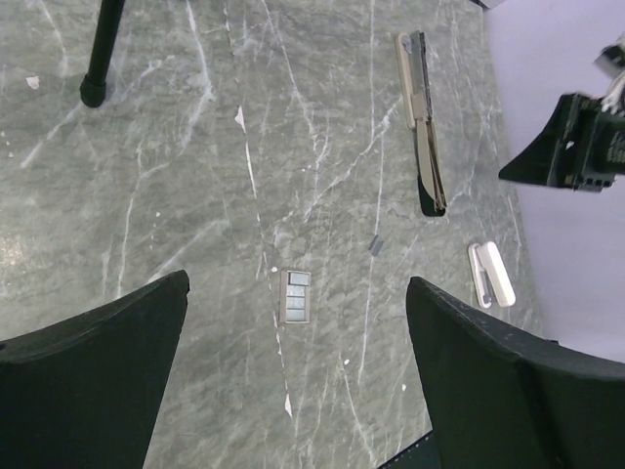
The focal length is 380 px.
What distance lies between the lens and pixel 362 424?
1.462ft

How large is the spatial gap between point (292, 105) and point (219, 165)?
4.98 inches

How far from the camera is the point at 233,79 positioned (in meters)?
0.402

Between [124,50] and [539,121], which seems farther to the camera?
[539,121]

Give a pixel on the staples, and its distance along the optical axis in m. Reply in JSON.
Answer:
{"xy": [296, 295], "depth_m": 0.405}

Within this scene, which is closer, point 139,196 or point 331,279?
point 139,196

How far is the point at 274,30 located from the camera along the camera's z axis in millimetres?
443

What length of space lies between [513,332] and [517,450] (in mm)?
27

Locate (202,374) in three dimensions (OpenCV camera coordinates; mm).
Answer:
(-98, 124, 343)

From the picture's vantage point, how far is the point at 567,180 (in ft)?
1.395

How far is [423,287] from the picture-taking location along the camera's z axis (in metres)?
0.126

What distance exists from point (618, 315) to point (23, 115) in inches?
35.65

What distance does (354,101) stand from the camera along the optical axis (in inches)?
20.04

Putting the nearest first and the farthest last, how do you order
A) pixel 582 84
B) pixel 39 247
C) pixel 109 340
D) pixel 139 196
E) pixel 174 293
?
1. pixel 109 340
2. pixel 174 293
3. pixel 39 247
4. pixel 139 196
5. pixel 582 84

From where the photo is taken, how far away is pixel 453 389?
98 millimetres

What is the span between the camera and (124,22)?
341 mm

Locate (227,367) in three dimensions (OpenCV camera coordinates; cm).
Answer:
(-7.9, 12.3, 35.7)

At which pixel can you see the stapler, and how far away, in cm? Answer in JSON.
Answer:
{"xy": [424, 123], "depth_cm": 56.2}

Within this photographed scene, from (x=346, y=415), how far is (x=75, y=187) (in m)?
0.358
